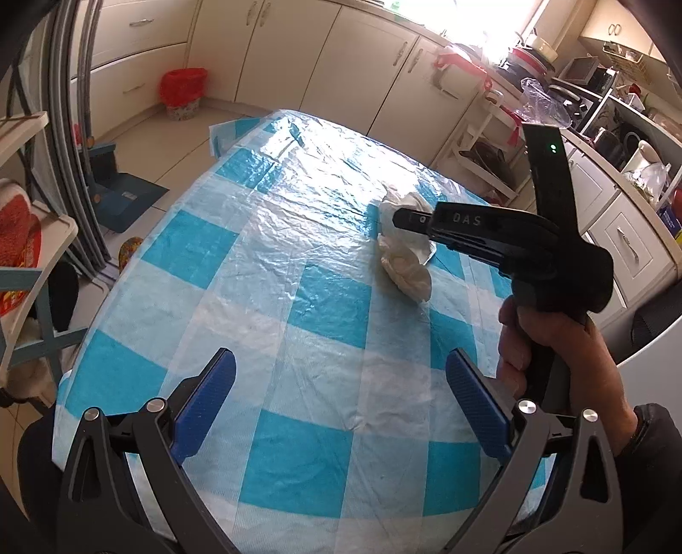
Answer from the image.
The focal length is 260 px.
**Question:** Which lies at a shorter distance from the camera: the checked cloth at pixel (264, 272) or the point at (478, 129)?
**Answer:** checked cloth at pixel (264, 272)

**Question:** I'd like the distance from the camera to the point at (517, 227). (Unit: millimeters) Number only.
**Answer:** 95

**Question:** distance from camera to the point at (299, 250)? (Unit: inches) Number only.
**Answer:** 7.9

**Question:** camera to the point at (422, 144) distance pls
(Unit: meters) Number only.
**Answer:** 1.140

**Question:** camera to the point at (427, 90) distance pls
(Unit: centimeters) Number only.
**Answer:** 92.6

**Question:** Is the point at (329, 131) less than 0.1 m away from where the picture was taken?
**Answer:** no

